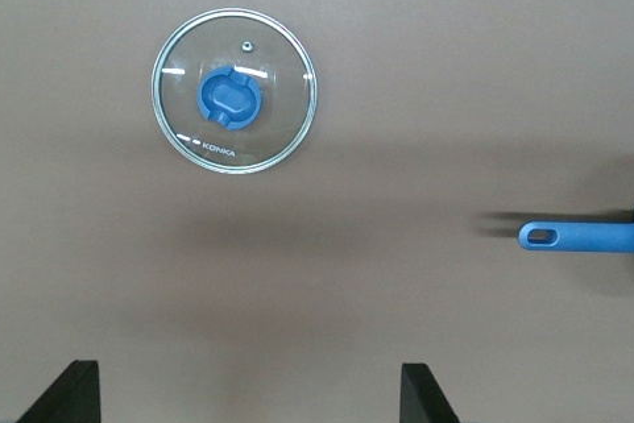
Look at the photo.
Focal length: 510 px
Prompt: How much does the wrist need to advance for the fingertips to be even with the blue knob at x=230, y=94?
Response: roughly 13.8 in

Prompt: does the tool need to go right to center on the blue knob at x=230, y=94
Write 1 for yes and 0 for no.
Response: 0

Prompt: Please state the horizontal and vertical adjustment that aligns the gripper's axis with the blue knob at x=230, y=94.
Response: 1.7 in left; 4.6 in up

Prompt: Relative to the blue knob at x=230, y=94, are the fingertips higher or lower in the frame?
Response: lower

